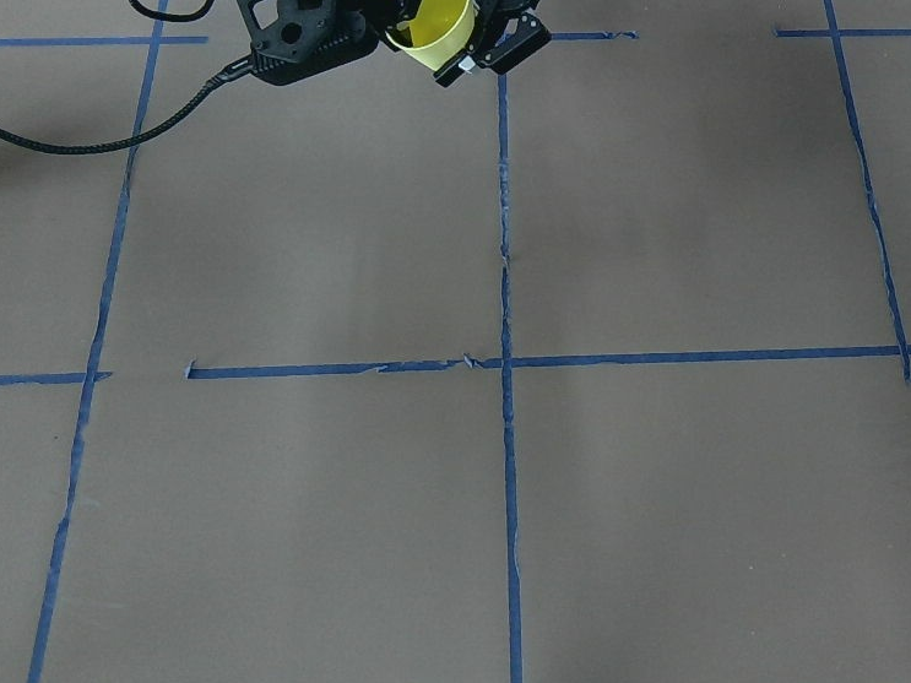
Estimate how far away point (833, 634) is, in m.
0.750
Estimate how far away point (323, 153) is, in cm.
92.2
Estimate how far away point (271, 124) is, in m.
0.934
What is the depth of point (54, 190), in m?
0.889
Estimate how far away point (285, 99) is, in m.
0.956
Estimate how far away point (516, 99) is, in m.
0.961
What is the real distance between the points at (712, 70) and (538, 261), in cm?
32.1
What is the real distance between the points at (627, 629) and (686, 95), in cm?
57.1
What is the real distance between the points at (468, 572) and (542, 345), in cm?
22.2
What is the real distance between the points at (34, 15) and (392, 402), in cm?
63.2
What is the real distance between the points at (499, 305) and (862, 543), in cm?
41.0
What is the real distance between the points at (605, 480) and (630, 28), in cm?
53.0
